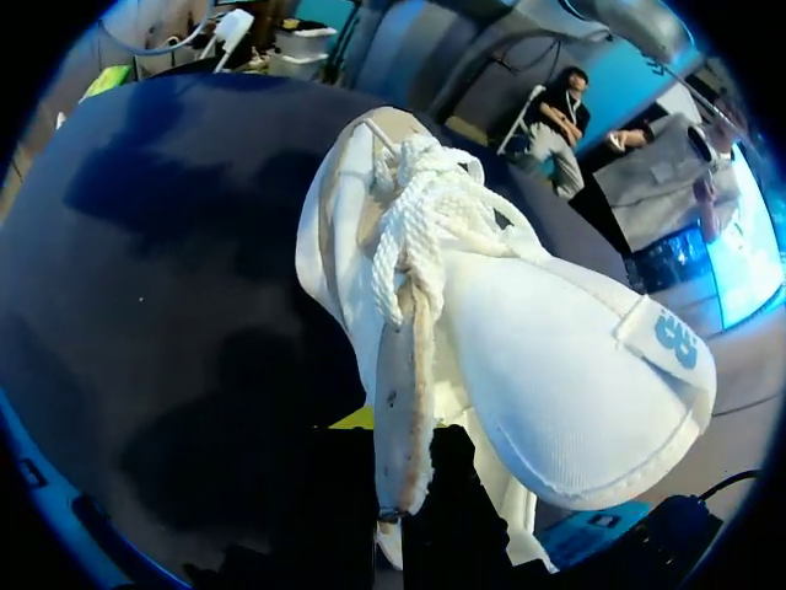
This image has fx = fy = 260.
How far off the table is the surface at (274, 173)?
Its height is 0.0 cm.

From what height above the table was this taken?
It's 21.0 cm up.

